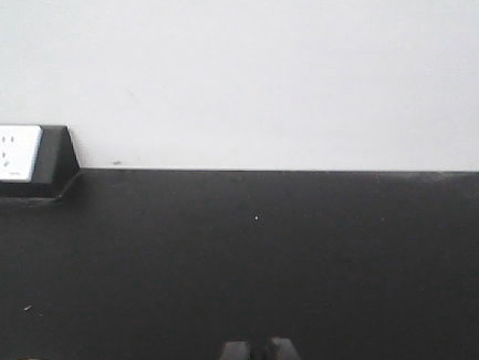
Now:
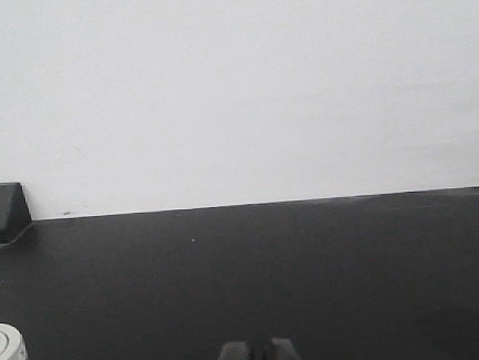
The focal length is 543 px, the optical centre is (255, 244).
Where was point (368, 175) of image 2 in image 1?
[463, 148]
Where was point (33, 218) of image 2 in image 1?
[81, 166]
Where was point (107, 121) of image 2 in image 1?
[167, 65]
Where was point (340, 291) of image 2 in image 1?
[428, 316]
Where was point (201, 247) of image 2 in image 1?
[266, 228]
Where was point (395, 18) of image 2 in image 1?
out of view
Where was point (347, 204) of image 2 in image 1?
[435, 182]
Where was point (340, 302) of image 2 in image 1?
[429, 333]
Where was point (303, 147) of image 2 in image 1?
[391, 111]
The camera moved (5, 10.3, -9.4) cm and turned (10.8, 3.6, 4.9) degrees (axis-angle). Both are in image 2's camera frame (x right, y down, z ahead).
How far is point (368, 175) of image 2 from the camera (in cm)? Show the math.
Match in image 1: (463, 148)
Lens distortion: small
Corrected for the turn = (463, 148) rotated by (-10.8, -3.6, -4.9) degrees = (417, 237)
Shift in y = 237 - 175 = 62 px
Pixels from centre = 237 - 244 = -7 px
Depth = (focal length × move down - pixels from centre × move ahead) / shift = (543 × 10.3 - (-7) × (-9.4)) / 62 = (5592.9 - 65.8) / 62 = 5527.1 / 62 = 89.1 cm
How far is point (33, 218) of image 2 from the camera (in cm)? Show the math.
Match in image 1: (81, 166)
Lens distortion: small
Corrected for the turn = (81, 166) rotated by (-10.8, -3.6, -4.9) degrees = (42, 285)
Shift in y = 285 - 218 = 67 px
Pixels from centre = 285 - 244 = 41 px
Depth = (focal length × move down - pixels from centre × move ahead) / shift = (543 × 10.3 - 41 × (-9.4)) / 67 = (5592.9 - (-385.4)) / 67 = 5978.3 / 67 = 89.2 cm
